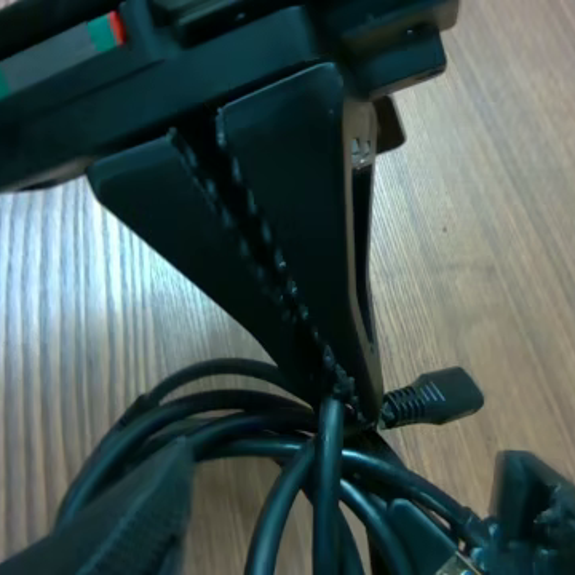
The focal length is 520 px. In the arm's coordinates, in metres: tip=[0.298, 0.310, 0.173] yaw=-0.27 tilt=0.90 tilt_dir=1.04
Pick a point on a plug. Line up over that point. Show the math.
Plug: pixel (443, 398)
Spot straight below the gripper: (315, 484)
Error right in the picture ≈ 0.036 m
Error up in the picture ≈ 0.023 m
Picture right, in the arm's axes = (cos(yaw), sin(yaw)) = (cos(-0.27), sin(-0.27)) = (0.964, -0.267)
Picture up, in the arm's axes = (-sin(yaw), cos(yaw)) = (0.267, 0.964)
Move = error right × picture right + error up × picture up = 0.036 × (0.964, -0.267) + 0.023 × (0.267, 0.964) = (0.041, 0.013) m
Target = tip + move = (0.298, 0.310) + (0.041, 0.013) = (0.339, 0.323) m
Length of the move = √(0.041² + 0.013²) = 0.043 m
Already lined up (within 0.02 m)? 0.043 ≥ 0.02, so no
